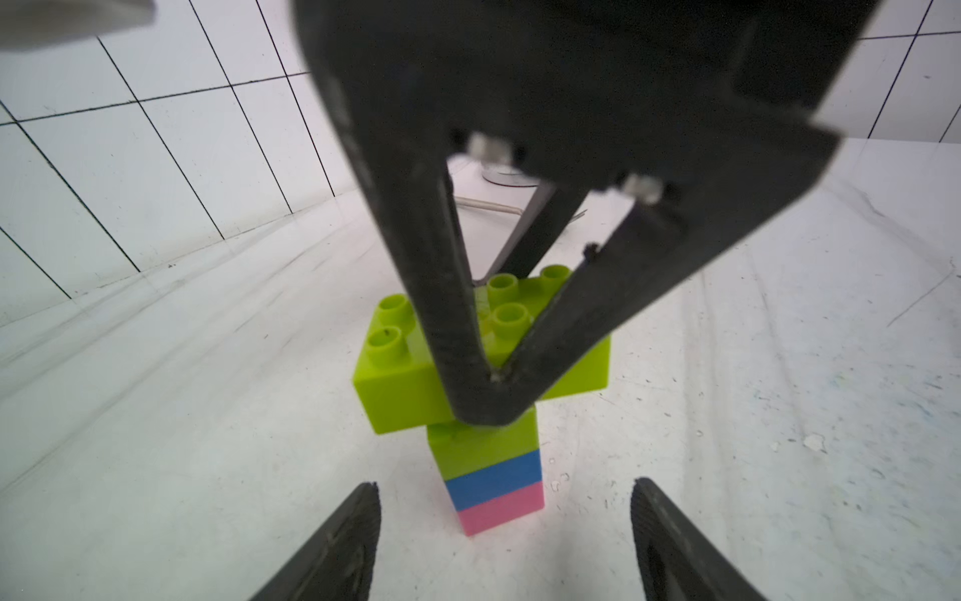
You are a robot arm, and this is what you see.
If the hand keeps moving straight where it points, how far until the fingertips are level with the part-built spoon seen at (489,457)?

0.6 centimetres

